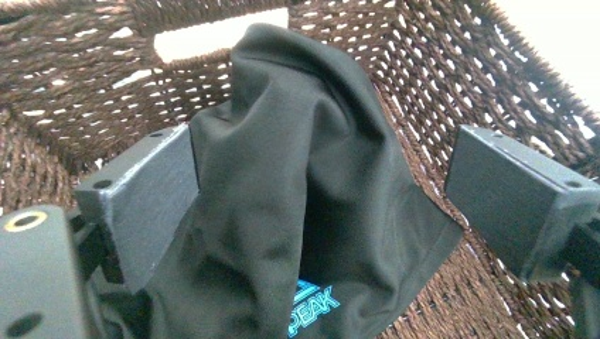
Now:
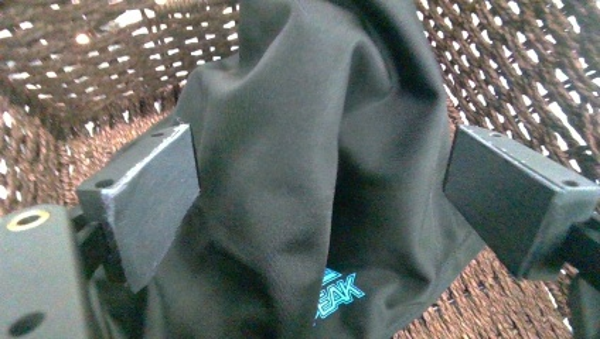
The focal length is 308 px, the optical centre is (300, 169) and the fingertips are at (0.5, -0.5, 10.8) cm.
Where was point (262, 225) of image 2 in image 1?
[248, 238]
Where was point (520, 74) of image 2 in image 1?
[461, 115]
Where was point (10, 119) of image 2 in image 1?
[36, 158]
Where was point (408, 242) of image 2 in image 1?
[373, 256]
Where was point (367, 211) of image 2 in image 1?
[335, 229]
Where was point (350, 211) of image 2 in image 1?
[321, 230]
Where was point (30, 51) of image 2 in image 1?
[58, 102]
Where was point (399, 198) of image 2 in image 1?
[362, 218]
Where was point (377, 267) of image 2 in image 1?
[348, 280]
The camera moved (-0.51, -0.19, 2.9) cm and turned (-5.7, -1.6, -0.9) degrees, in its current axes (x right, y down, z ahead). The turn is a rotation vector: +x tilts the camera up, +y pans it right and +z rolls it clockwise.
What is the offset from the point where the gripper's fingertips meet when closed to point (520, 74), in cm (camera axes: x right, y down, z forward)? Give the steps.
Match in image 1: (461, 115)
Lens distortion: small
Corrected for the turn = (461, 115) rotated by (5.7, 1.6, 0.9) degrees = (477, 84)
Disparity in x = 477 - 520 = -43 px
Pixels from centre = 477 - 300 = 177 px
Depth = (focal length * move right - pixels from centre * move ahead) / disparity = (308 * (-0.51) - 177 * 2.9) / (-43) = (-157.08 - 513.3) / (-43) = -670.38 / (-43) = 15.6 cm
Right of the camera ~ 11.3 cm
Down from the camera ~ -4.9 cm
Offset = (right, down, depth) - fingertips = (11.3, -4.9, 15.6) - (0.5, -0.5, 10.8) = (10.8, -4.4, 4.8) cm
Between the fingers? no
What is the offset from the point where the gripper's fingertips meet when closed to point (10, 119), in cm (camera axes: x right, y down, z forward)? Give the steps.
Match in image 1: (36, 158)
Lens distortion: small
Corrected for the turn = (36, 158) rotated by (5.7, 1.6, 0.9) degrees = (49, 124)
Disparity in x = 49 - 10 = 39 px
Pixels from centre = 49 - 300 = -251 px
Depth = (focal length * move right - pixels from centre * move ahead) / disparity = (308 * (-0.51) - (-251) * 2.9) / 39 = (-157.08 - (-727.9)) / 39 = 570.82 / 39 = 14.6 cm
Right of the camera ~ -13.9 cm
Down from the camera ~ -2.4 cm
Offset = (right, down, depth) - fingertips = (-13.9, -2.4, 14.6) - (0.5, -0.5, 10.8) = (-14.4, -1.9, 3.8) cm
Between the fingers? no
